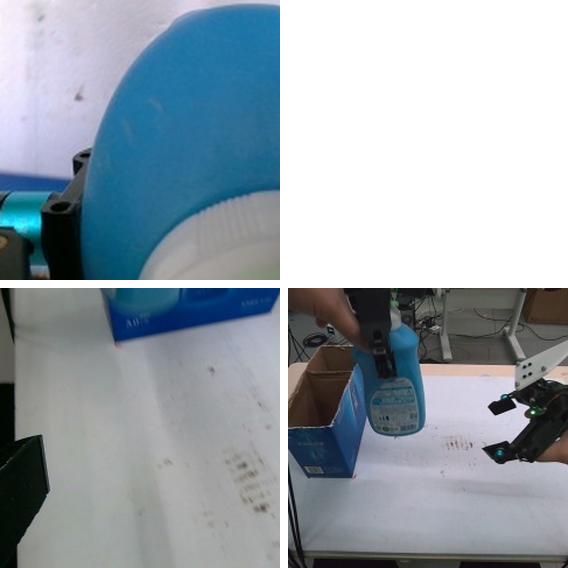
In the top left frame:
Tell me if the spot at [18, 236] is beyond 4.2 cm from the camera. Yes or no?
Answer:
Yes.
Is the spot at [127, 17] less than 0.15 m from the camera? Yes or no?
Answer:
No.
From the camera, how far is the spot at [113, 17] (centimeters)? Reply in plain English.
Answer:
From the lens, the spot at [113, 17] is about 35.7 cm away.
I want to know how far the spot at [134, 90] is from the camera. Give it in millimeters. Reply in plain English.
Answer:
The camera is separated from the spot at [134, 90] by 89 mm.
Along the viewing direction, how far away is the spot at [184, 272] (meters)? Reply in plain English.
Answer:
The distance from the camera to the spot at [184, 272] is 0.062 m.
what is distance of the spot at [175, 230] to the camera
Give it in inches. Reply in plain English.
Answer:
From the viewpoint of this photo, the spot at [175, 230] is 3.0 in away.
